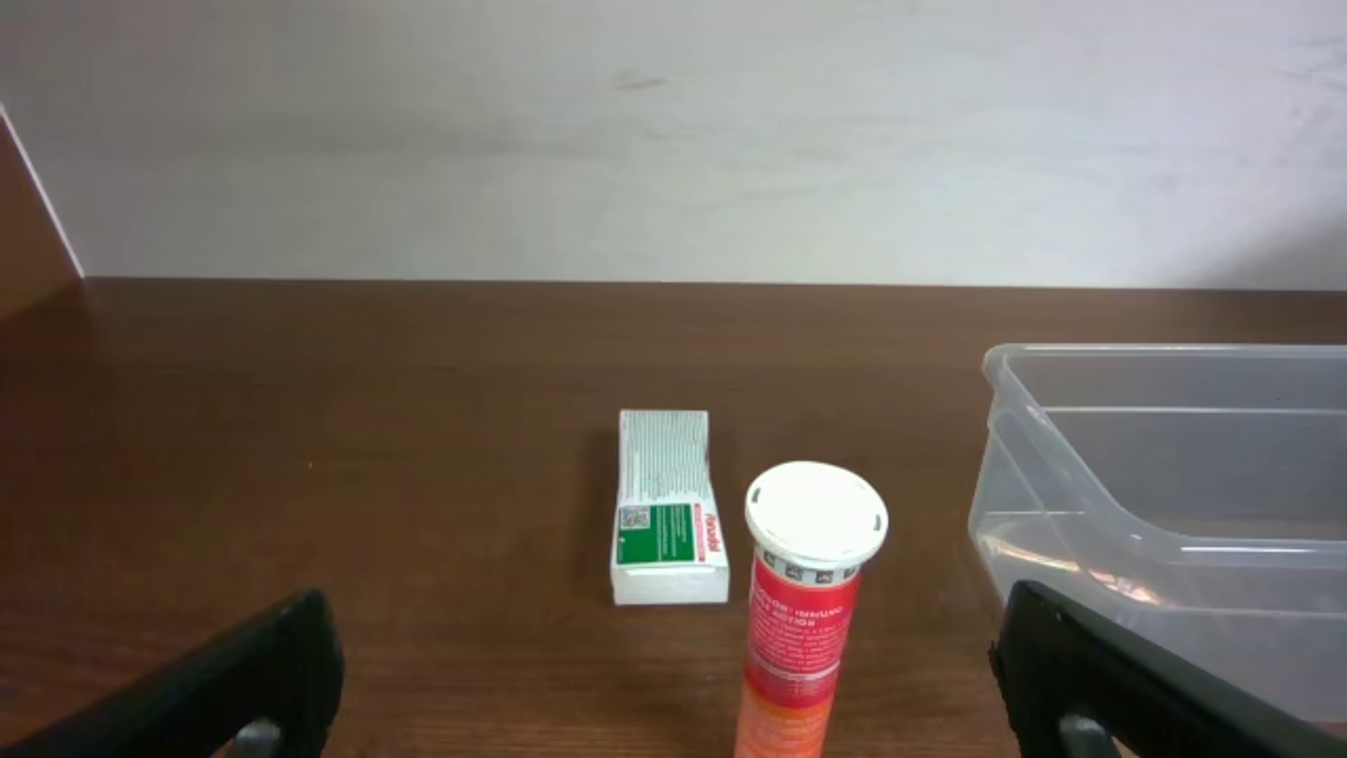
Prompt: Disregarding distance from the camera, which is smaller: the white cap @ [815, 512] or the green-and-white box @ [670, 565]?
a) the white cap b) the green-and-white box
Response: a

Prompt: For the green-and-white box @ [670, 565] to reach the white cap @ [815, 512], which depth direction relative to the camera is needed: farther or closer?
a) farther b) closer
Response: b

